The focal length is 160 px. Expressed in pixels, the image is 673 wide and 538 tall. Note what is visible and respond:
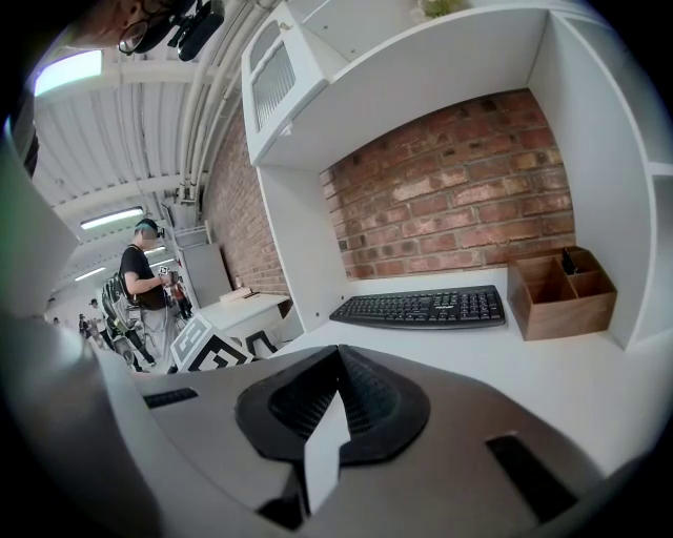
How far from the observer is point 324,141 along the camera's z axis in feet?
1.18

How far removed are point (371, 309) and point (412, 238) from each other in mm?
262

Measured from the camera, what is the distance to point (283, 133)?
0.28m

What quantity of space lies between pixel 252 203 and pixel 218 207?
1.23 metres

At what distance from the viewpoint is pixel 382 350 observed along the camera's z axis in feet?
0.98

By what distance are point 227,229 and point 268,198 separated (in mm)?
1744

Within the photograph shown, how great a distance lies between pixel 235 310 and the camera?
3.432ft

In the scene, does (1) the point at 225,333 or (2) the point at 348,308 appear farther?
(1) the point at 225,333

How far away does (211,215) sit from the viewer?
7.013 ft

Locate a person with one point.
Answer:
(143, 283)

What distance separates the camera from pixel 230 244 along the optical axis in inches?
67.52

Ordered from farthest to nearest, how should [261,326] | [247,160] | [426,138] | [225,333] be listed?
[247,160], [261,326], [225,333], [426,138]

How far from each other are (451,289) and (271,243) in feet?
3.42

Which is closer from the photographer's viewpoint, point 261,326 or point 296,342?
point 296,342

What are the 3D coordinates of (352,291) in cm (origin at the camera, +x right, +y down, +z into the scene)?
(5.5, 9.2, 59.6)

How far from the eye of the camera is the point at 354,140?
1.259 feet

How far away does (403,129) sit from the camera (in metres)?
0.38

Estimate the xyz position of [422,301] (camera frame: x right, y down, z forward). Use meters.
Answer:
(0.210, 0.084, 0.367)
